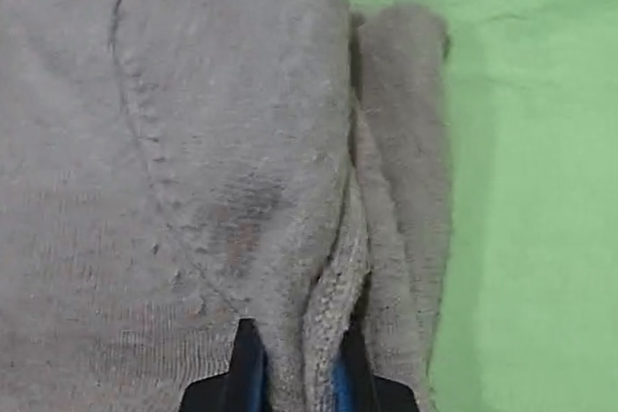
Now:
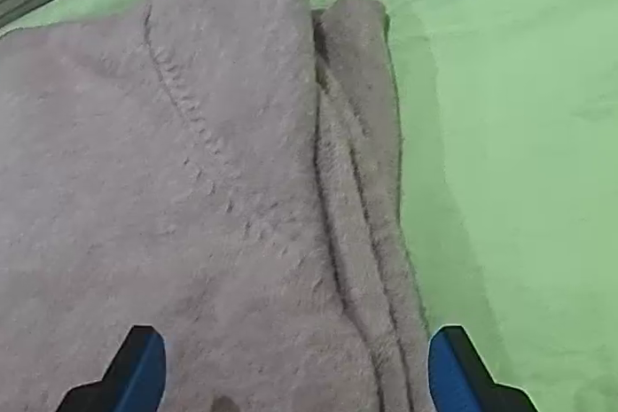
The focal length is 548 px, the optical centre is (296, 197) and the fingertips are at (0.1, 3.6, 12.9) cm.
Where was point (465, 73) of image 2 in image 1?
[540, 144]
